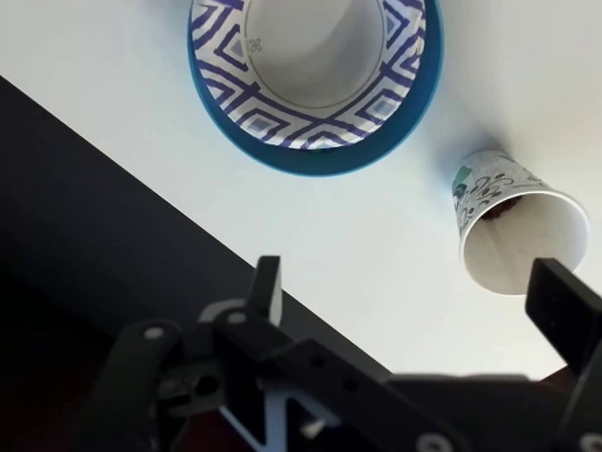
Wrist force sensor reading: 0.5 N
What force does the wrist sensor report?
The wrist sensor reports 0.5 N.
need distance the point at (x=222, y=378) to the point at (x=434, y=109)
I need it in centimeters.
32.7 centimetres
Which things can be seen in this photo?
A patterned paper bowl, a blue dish beneath it, a paper cup, a white surface and parts of a black gripper are in view.
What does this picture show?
It shows a white tabletop seen from above, with a patterned bowl resting in a blue dish, a paper cup nearby and a black gripper at the bottom edge.
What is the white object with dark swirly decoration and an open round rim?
It is a paper cup.
